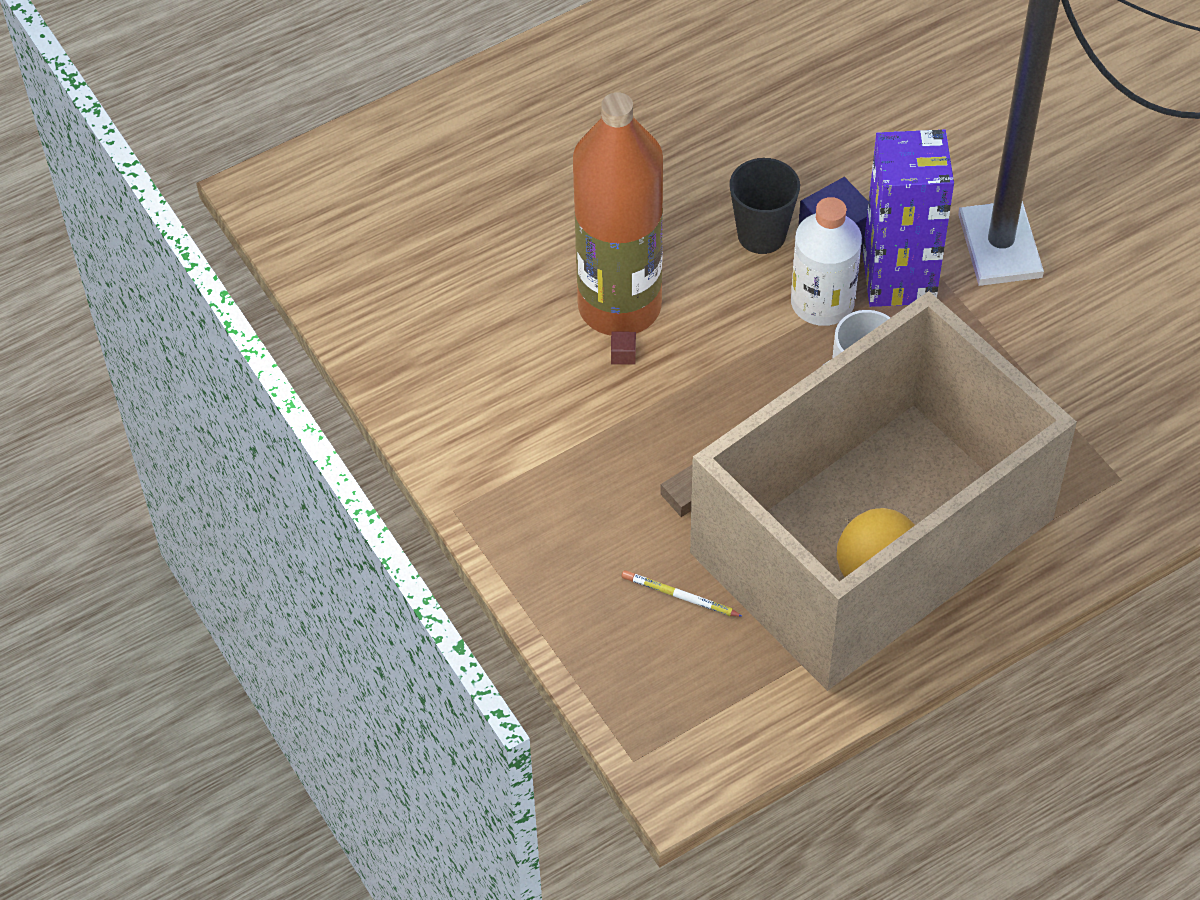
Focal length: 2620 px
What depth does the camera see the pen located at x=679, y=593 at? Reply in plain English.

The pen located at x=679, y=593 sits about 253 centimeters away.

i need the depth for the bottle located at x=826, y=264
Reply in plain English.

264 centimeters from the camera.

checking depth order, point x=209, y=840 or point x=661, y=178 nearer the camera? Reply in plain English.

Point x=661, y=178.

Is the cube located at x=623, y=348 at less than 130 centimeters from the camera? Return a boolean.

False

